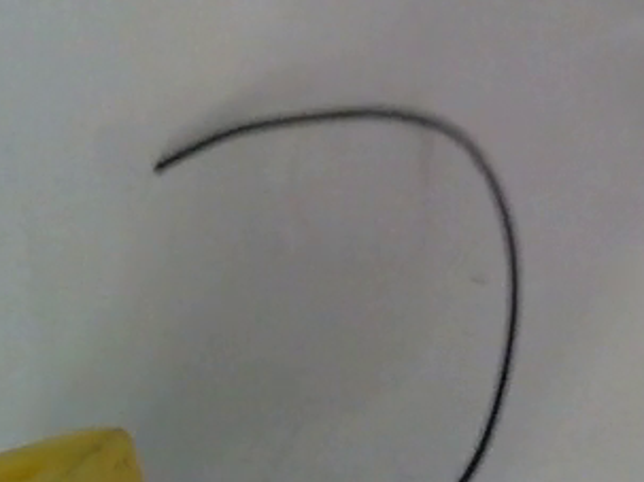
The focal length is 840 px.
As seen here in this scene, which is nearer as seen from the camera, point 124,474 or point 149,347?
point 124,474

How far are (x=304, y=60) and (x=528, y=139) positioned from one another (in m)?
0.051

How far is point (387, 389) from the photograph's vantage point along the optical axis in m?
0.177

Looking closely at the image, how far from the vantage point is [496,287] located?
17.8 cm

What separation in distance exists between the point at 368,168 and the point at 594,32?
59 mm

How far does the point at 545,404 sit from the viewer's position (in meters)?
0.183

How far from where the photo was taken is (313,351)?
0.174 metres

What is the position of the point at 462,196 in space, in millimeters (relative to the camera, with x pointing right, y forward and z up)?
(30, 175, 9)

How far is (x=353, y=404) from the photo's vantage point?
176mm

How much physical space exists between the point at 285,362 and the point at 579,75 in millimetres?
87

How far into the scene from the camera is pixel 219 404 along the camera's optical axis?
0.564ft

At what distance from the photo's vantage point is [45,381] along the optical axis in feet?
0.547

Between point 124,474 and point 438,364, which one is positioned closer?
point 124,474

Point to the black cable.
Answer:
(513, 268)

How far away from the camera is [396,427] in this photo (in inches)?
7.01

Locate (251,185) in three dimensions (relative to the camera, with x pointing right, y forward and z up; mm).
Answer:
(-13, 169, 11)

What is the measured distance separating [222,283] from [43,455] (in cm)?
8.0

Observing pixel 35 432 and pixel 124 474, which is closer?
pixel 124 474
